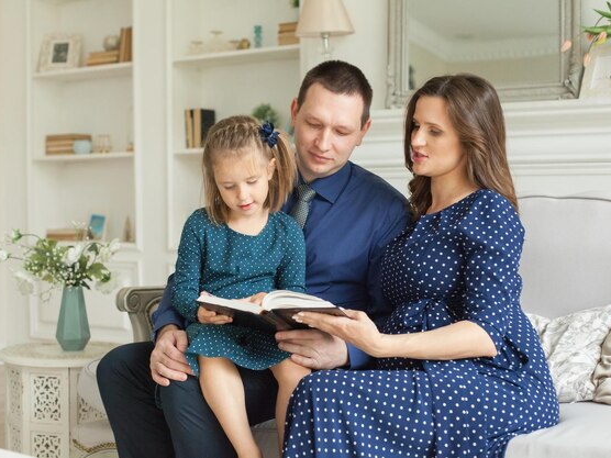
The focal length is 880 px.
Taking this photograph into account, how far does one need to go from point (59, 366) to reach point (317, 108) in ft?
4.01

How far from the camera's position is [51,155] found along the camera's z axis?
5.53 m

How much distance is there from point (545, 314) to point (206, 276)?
966 millimetres

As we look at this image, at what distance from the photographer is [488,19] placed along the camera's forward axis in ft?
12.8

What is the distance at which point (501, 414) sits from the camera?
5.89ft

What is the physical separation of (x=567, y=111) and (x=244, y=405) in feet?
6.76

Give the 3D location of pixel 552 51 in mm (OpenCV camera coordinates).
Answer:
(1035, -747, 3725)

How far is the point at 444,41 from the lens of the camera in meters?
3.99

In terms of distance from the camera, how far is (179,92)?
511 centimetres

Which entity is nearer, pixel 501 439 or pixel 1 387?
pixel 501 439

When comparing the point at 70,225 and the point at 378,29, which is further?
the point at 70,225

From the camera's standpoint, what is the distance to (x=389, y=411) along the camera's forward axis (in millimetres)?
1760

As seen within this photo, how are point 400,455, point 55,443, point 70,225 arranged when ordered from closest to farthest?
point 400,455
point 55,443
point 70,225

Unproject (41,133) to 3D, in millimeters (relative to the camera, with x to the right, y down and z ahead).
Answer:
(-1687, -610, 5630)

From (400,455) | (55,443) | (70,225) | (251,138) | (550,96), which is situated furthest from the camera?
(70,225)

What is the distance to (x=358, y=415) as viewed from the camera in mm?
1755

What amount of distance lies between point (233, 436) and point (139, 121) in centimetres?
346

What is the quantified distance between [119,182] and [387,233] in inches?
140

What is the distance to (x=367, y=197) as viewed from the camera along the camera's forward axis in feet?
7.94

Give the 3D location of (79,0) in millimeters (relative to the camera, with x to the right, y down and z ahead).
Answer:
(-1455, -1473, 5687)

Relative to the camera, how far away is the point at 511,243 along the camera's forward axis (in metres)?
1.92

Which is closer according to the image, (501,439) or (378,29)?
(501,439)

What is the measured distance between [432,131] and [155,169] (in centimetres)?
323
